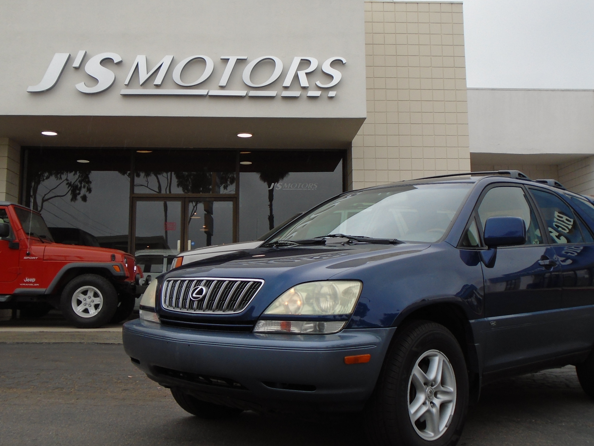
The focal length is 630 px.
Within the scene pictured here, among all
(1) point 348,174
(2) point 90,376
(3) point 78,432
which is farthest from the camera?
(1) point 348,174

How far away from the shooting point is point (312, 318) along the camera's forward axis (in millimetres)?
2999

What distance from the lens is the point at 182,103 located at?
1066cm

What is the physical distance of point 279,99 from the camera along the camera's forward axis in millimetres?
10797

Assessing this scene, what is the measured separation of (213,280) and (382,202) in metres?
1.60

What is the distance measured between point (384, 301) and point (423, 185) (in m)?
1.63

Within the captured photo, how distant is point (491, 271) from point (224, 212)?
31.6ft

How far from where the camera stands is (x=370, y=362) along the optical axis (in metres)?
2.95

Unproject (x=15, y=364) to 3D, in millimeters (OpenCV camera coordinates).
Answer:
(-2951, 1478, 6635)

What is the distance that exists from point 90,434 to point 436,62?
10830 mm

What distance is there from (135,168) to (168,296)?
9999 mm

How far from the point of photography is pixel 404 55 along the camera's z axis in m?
12.8

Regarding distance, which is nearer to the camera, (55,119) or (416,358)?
(416,358)

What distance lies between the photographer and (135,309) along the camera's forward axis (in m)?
10.9

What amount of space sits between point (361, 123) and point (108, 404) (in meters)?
7.58

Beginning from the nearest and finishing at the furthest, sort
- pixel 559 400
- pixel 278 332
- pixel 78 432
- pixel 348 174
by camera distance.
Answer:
1. pixel 278 332
2. pixel 78 432
3. pixel 559 400
4. pixel 348 174

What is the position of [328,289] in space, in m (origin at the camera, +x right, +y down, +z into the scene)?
(0.15, 0.32, 3.06)

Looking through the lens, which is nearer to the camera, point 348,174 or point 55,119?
point 55,119

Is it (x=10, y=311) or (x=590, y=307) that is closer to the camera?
(x=590, y=307)

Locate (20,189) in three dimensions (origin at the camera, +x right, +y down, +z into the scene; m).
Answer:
(-5.70, -0.69, 12.89)

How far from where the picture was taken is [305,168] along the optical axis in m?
13.3

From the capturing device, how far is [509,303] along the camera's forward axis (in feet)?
12.7

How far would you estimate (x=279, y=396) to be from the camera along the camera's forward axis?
9.66ft
